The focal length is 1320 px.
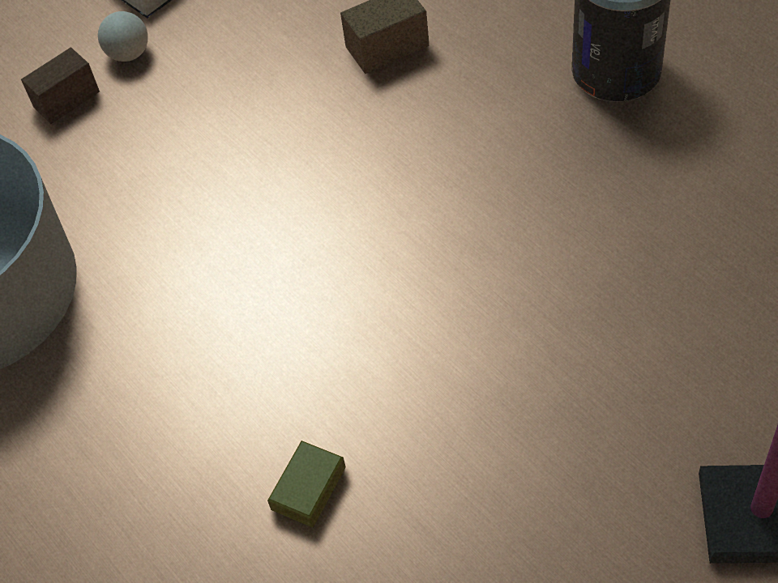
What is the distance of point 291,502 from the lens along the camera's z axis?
0.887 m

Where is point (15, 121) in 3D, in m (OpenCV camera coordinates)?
(-0.319, -0.146, 1.130)

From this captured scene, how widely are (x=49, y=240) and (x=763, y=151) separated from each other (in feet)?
1.818

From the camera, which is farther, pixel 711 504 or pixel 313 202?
pixel 313 202

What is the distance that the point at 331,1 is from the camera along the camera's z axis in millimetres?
1180

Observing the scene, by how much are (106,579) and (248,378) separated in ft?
0.574

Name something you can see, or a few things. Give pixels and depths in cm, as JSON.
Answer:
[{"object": "box", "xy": [384, 31], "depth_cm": 109.9}, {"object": "ball", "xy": [122, 36], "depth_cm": 112.6}]

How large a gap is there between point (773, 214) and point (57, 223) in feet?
1.779

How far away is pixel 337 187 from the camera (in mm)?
1059

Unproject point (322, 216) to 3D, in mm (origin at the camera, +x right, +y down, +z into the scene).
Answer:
(-53, -59, 1044)

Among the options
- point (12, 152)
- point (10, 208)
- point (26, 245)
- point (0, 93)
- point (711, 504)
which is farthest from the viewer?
point (0, 93)

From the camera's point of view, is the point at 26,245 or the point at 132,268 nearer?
the point at 26,245

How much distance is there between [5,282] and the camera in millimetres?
927

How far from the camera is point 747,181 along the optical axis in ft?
3.372

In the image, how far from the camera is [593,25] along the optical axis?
1021 millimetres

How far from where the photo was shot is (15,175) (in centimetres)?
102.7

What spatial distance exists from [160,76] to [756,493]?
0.616 m

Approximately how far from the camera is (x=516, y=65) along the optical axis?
3.664 feet
